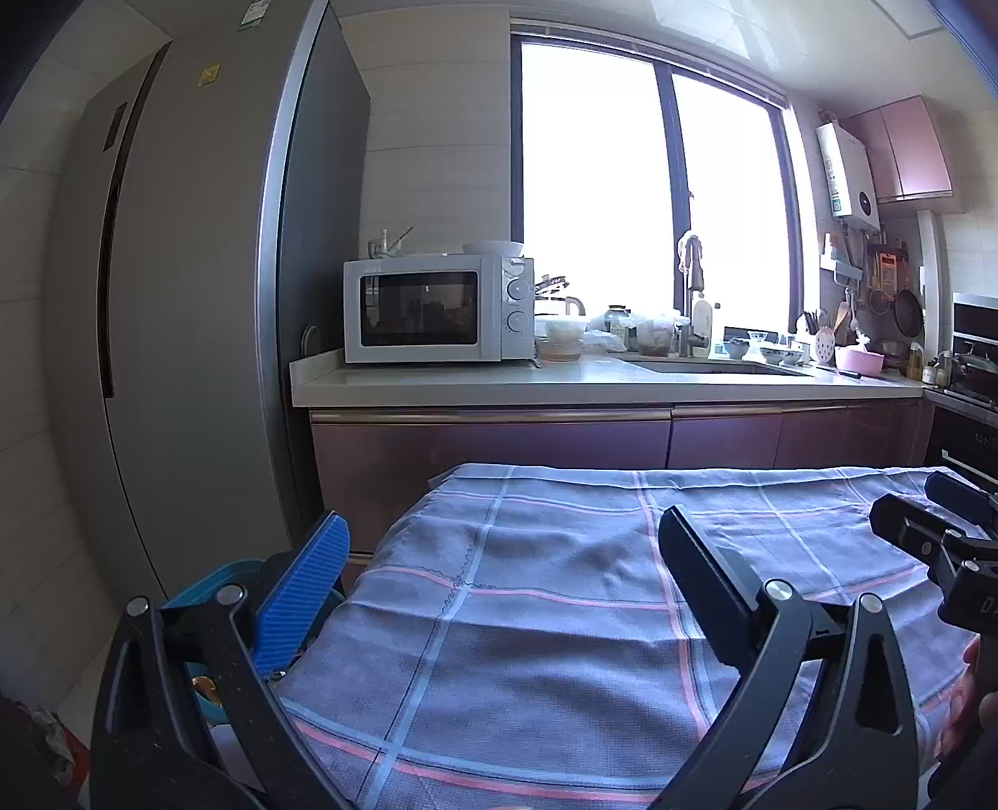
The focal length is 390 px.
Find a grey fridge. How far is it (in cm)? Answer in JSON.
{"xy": [206, 217], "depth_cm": 47.4}
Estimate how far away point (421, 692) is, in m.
0.172
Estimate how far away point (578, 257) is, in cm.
130.0
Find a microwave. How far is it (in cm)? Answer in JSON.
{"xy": [459, 308], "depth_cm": 83.8}
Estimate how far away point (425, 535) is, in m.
0.335
